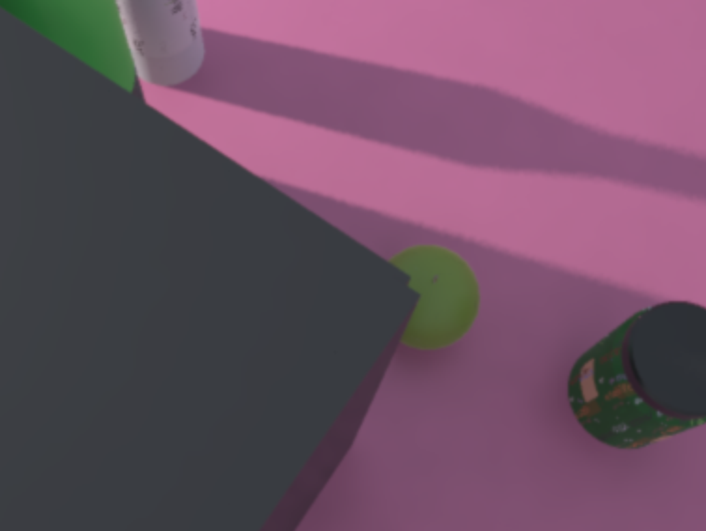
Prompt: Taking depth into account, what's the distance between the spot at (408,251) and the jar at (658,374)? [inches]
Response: approximately 6.7 inches

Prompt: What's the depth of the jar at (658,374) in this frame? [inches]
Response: approximately 20.1 inches

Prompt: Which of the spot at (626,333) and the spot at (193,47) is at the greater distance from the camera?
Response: the spot at (193,47)

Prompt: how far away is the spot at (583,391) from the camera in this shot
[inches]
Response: approximately 23.0 inches

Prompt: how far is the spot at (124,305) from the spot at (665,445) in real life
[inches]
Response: approximately 17.8 inches

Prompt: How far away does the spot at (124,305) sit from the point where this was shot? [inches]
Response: approximately 10.9 inches

